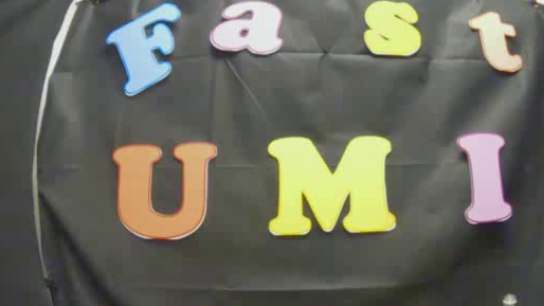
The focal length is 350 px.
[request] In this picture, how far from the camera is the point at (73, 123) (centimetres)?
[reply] 101.9
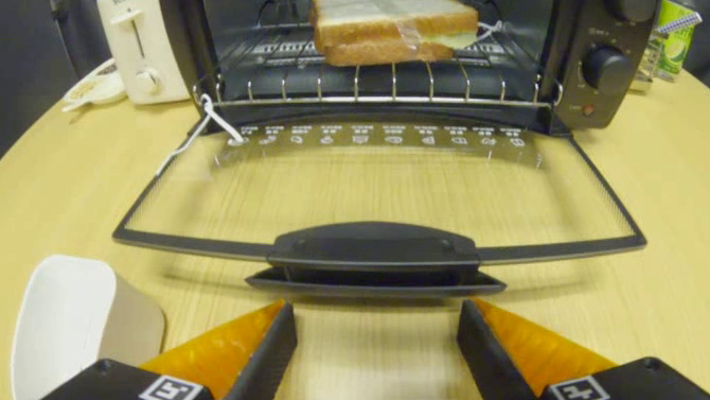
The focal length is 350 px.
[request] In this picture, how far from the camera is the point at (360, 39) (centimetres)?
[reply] 17.6
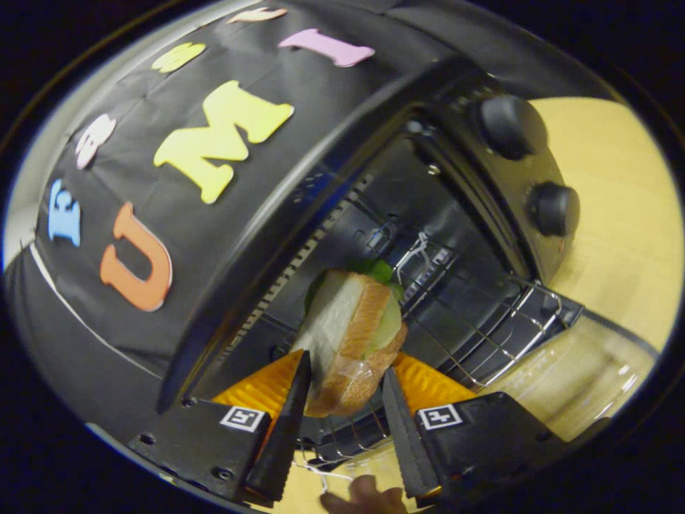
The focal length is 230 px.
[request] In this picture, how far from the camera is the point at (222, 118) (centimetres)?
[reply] 46.9
